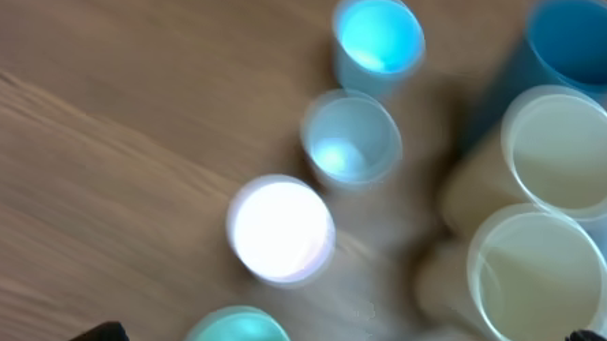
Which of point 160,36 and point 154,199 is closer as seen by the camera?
point 154,199

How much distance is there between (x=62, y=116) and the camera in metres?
0.45

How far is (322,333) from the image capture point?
1.306 feet

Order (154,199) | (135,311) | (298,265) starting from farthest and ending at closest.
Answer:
(154,199) > (135,311) > (298,265)

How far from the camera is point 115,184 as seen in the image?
0.43 meters

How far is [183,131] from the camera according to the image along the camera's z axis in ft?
1.48

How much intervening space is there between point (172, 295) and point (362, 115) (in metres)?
0.23

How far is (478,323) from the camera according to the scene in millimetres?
259

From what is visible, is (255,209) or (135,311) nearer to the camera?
(255,209)

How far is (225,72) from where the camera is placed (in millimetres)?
473

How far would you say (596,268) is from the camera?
261 mm

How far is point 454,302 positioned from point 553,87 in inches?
6.57

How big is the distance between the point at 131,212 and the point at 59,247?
0.07 metres

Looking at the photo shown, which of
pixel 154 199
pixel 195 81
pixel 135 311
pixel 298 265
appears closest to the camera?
pixel 298 265

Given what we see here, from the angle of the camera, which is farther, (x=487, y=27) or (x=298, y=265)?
(x=487, y=27)

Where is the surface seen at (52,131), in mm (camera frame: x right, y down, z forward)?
(-236, -36, 447)

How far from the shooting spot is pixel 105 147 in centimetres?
44.3

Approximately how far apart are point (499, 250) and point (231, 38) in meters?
0.34

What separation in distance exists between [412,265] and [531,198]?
17.0 cm

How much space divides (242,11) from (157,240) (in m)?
0.26

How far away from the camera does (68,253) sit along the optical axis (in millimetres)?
413

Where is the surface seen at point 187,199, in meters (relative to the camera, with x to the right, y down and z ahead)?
(-0.108, 0.028, 0.431)

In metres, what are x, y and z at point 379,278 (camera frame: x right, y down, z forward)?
(0.073, 0.104, 0.414)
